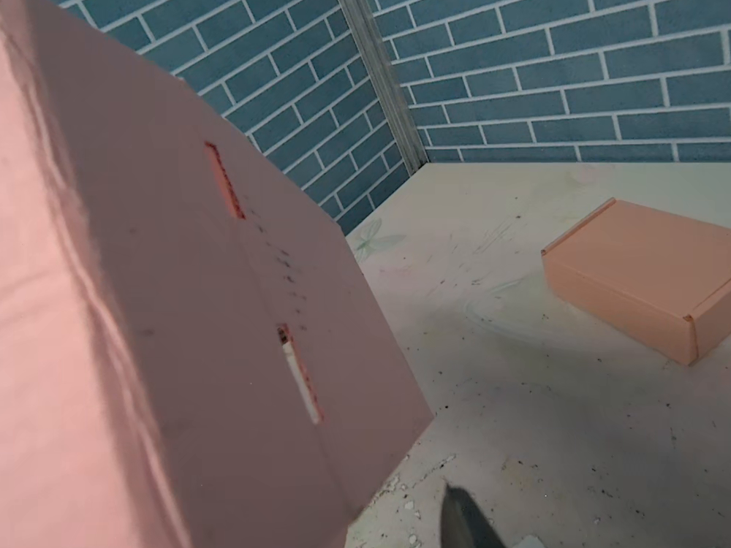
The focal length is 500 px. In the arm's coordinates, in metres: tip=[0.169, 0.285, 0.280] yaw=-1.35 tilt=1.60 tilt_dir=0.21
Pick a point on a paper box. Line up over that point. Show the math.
Paper box: at (42, 321)
Spot straight below the gripper: (325, 516)
Error right in the picture ~ -0.011 m
Error up in the picture ~ -0.012 m (measured in the arm's xy plane; from this camera angle, the point appears above the landing spot)
Picture right, in the arm's axes = (cos(yaw), sin(yaw)) = (cos(-1.35), sin(-1.35)) = (0.219, -0.976)
Picture up, in the arm's axes = (-sin(yaw), cos(yaw)) = (0.976, 0.219)
Move = error right * picture right + error up * picture up = -0.011 * (0.219, -0.976) + (-0.012) * (0.976, 0.219) = (-0.014, 0.008) m
New position = tip + move = (0.169, 0.285) + (-0.014, 0.008) = (0.155, 0.293) m
Distance to move = sqrt((-0.014)**2 + 0.008**2) = 0.016 m
Lined up before the move (within 0.02 m)? 0.016 < 0.02, so yes
